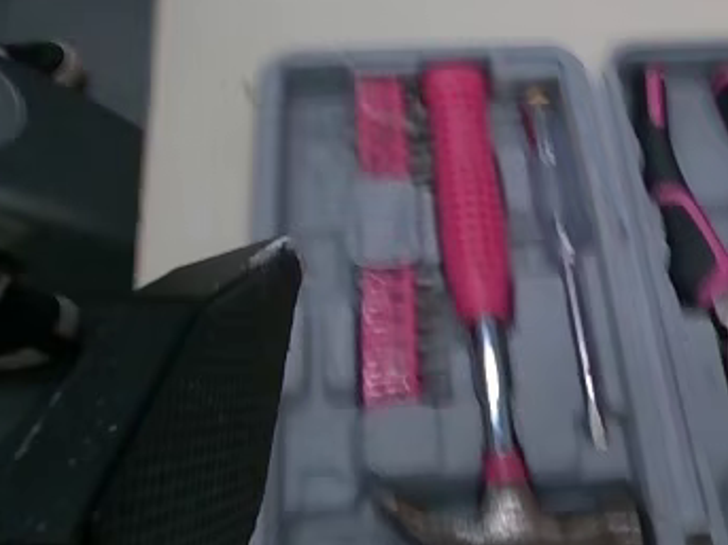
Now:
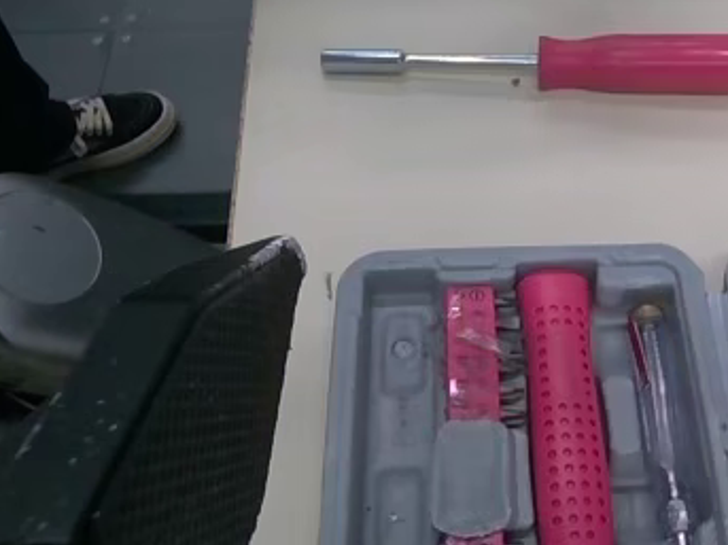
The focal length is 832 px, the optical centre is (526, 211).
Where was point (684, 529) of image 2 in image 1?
[569, 257]
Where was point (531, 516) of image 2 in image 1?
[438, 255]
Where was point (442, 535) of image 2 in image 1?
[359, 268]
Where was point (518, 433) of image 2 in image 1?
[425, 193]
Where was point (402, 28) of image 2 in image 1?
out of view
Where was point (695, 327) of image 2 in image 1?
[577, 106]
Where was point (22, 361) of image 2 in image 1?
out of view
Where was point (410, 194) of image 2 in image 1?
[322, 21]
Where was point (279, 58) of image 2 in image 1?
out of view
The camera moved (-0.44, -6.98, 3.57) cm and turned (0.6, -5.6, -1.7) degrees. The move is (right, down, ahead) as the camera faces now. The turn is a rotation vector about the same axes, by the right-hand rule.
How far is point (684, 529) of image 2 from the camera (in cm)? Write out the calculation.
Match in image 1: (569, 257)
Lens distortion: small
Corrected for the turn = (569, 257) rotated by (-0.6, 5.6, 1.7) degrees = (650, 269)
Parallax in y = 269 - 529 = -260 px
Pixels from centre = 269 - 211 = 58 px
Depth = (focal length * move down - pixels from centre * move ahead) / parallax = (832 * (-6.98) - 58 * 3.57) / (-260) = (-5807.36 - 207.06) / (-260) = -6014.42 / (-260) = 23.1 cm
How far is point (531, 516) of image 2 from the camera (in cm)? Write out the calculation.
Match in image 1: (438, 255)
Lens distortion: small
Corrected for the turn = (438, 255) rotated by (-0.6, 5.6, 1.7) degrees = (518, 262)
Parallax in y = 262 - 516 = -254 px
Pixels from centre = 262 - 211 = 51 px
Depth = (focal length * move down - pixels from centre * move ahead) / parallax = (832 * (-6.98) - 51 * 3.57) / (-254) = (-5807.36 - 182.07) / (-254) = -5989.43 / (-254) = 23.6 cm
